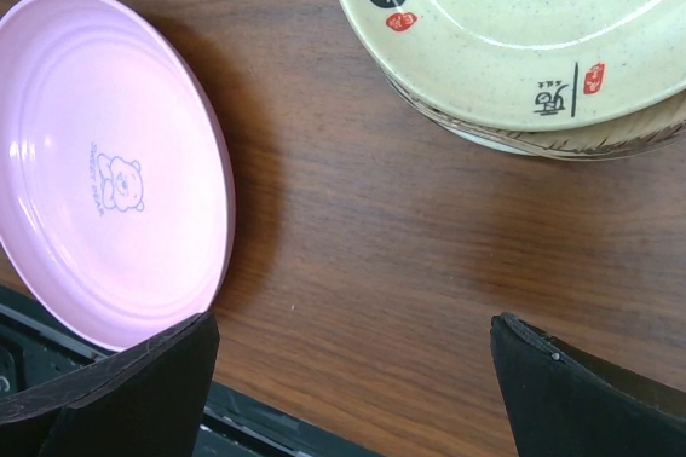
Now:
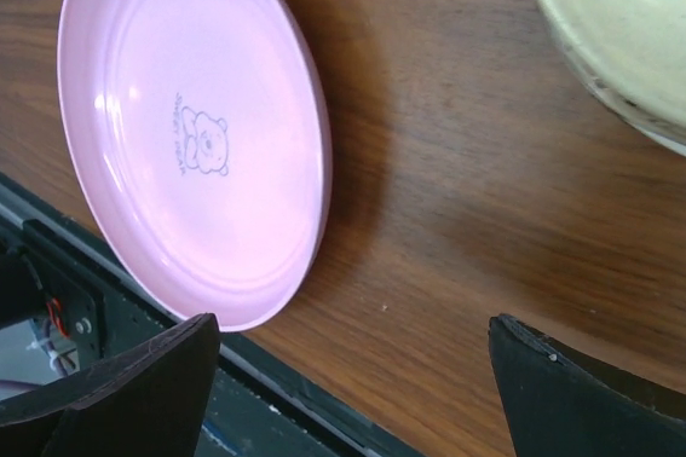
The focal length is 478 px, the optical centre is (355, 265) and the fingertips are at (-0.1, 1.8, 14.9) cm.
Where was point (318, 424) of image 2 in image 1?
[249, 436]
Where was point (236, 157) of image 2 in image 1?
[150, 194]
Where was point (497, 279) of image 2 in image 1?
[380, 265]
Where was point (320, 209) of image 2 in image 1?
[227, 229]
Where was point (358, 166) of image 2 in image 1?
[256, 187]
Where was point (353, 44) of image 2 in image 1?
[243, 89]
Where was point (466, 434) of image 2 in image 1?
[374, 408]
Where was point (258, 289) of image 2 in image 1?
[178, 311]
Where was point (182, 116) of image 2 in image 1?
[97, 163]
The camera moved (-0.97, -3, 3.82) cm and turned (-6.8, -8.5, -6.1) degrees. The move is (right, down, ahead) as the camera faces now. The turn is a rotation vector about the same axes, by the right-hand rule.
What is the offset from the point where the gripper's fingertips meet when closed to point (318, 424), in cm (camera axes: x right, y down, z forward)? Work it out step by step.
Same point in image 1: (249, 436)
Lens distortion: small
With the camera's turn undone = (249, 436) rotated by (6.8, 8.5, 6.1) degrees = (310, 363)
Parallax in y = 363 − 424 = -61 px
Pixels from centre = 363 − 265 = 98 px
Depth = (focal length × move down − pixels from centre × move ahead) ÷ parallax = (478 × (-3) − 98 × 3.82) ÷ (-61) = (-1434 − 374.36) ÷ (-61) = -1808.36 ÷ (-61) = 29.6 cm
Right of the camera = (x − centre x) × depth ÷ focal length = (318 − 355) × 29.6 ÷ 478 = -2.3 cm
Down from the camera = (y − centre y) × depth ÷ focal length = (424 − 265) × 29.6 ÷ 478 = 9.8 cm
From the fingertips = (right, down, depth) − fingertips = (-2.3, 9.8, 29.6) − (-0.1, 1.8, 14.9) = (-2.2, 8.0, 14.7) cm
Between the fingers? no
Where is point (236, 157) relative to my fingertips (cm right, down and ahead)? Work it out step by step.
Same point in image 1: (150, 194)
Lens distortion: small
With the camera's turn undone = (150, 194) rotated by (6.8, 8.5, 6.1) degrees = (236, 122)
Parallax in y = 122 − 157 = -35 px
Pixels from centre = 122 − 265 = -143 px
Depth = (focal length × move down − pixels from centre × move ahead) ÷ parallax = (478 × (-3) − (-143) × 3.82) ÷ (-35) = (-1434 − (-546.26)) ÷ (-35) = -887.74 ÷ (-35) = 25.4 cm
Right of the camera = (x − centre x) × depth ÷ focal length = (236 − 355) × 25.4 ÷ 478 = -6.3 cm
Down from the camera = (y − centre y) × depth ÷ focal length = (157 − 265) × 25.4 ÷ 478 = -5.7 cm
From the fingertips = (right, down, depth) − fingertips = (-6.3, -5.7, 25.4) − (-0.1, 1.8, 14.9) = (-6.2, -7.5, 10.5) cm
Between the fingers? no
